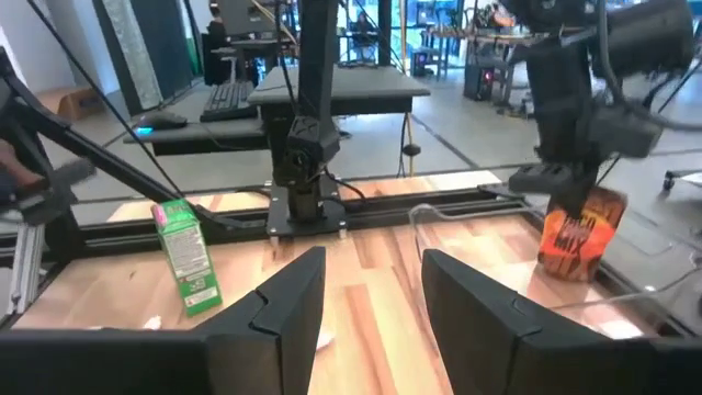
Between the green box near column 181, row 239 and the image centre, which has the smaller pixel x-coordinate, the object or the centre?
the object
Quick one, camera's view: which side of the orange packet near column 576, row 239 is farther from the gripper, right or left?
right
